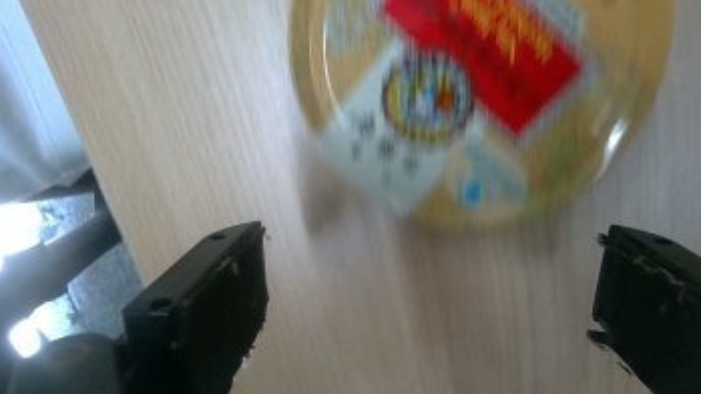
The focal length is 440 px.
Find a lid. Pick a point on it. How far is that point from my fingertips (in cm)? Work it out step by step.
Where the fingertips would meet: pixel (421, 254), depth ~ 11.2 cm
Lid: pixel (477, 89), depth ~ 8.2 cm
Forward = object depth - fingertip depth = 8.2 - 11.2 = -3.0 cm
Right of the fingertips ~ 0.8 cm
Down from the fingertips ~ -3.3 cm
Straight-line distance = sqrt(forward**2 + right**2 + down**2) = sqrt((-3.0)**2 + 0.8**2 + (-3.3)**2) = 4.5 cm
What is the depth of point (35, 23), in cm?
11.2
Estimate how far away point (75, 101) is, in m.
0.118
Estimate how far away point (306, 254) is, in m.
0.128
